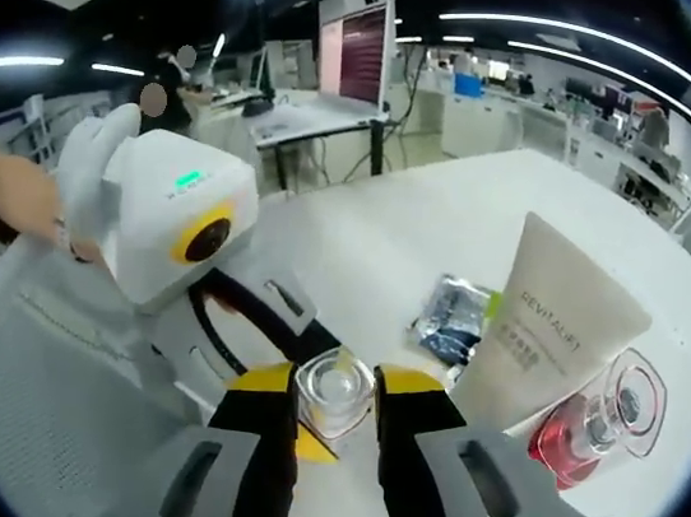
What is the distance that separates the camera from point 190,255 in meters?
0.087

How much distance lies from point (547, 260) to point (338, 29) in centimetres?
68.5

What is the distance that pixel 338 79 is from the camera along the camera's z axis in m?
0.554

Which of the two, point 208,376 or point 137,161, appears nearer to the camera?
point 137,161

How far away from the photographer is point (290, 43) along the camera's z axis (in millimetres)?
3635

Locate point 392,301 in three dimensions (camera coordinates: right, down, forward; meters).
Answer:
(0.052, 0.048, 0.295)

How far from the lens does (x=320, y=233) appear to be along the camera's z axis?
40.1 cm

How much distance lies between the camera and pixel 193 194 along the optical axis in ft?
0.246

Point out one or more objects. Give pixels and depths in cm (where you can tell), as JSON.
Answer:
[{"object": "tube", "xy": [550, 322], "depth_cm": 7.4}, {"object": "clear bottle", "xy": [335, 396]}, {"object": "red bottle", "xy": [604, 422]}, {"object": "sachet", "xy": [455, 322], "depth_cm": 25.8}]

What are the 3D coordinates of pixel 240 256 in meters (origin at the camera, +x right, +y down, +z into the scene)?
(-0.059, -0.001, 0.144)

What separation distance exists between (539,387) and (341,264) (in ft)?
0.937

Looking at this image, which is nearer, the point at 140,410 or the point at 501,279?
the point at 140,410

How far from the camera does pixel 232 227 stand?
4.15 inches

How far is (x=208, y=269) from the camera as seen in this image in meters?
0.126

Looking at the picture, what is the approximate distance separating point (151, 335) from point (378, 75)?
1.710ft

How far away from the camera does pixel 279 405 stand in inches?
2.95

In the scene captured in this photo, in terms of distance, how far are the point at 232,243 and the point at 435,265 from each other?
0.273 metres

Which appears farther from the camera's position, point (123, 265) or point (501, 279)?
point (501, 279)
